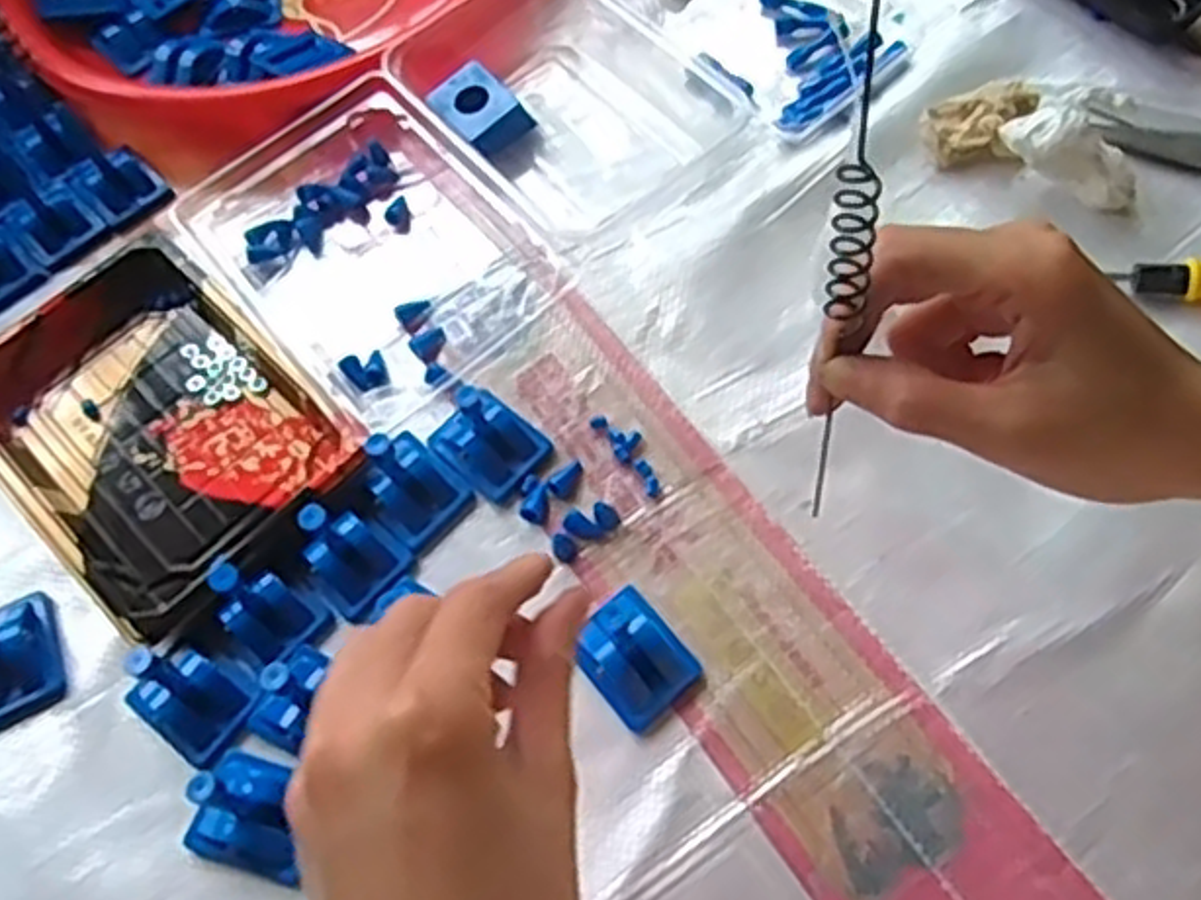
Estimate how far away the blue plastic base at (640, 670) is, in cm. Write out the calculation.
Endpoints: (591, 612), (675, 708)
Real span ≈ 4.6 cm
Span in the image = √((675 − 591)² + (708 − 612)²) = 128 px
Focal length ≈ 1100 px
Depth = focal length × real span ÷ span in the image = 1100 × 4.6 ÷ 128 = 39.5 cm
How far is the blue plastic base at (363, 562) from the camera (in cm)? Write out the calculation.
Endpoints: (301, 508), (386, 595)
Real span ≈ 4.6 cm
Span in the image = √((386 − 301)² + (595 − 508)²) = 122 px
Depth = focal length × real span ÷ span in the image = 1100 × 4.6 ÷ 122 = 41.5 cm
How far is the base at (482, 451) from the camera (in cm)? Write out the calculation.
Endpoints: (457, 391), (546, 466)
Real span ≈ 4.7 cm
Span in the image = √((546 − 457)² + (466 − 391)²) = 116 px
Depth = focal length × real span ÷ span in the image = 1100 × 4.7 ÷ 116 = 44.6 cm
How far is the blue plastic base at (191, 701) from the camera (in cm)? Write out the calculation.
Endpoints: (130, 653), (231, 745)
Real span ≈ 4.9 cm
Span in the image = √((231 − 130)² + (745 − 653)²) = 137 px
Depth = focal length × real span ÷ span in the image = 1100 × 4.9 ÷ 137 = 39.3 cm
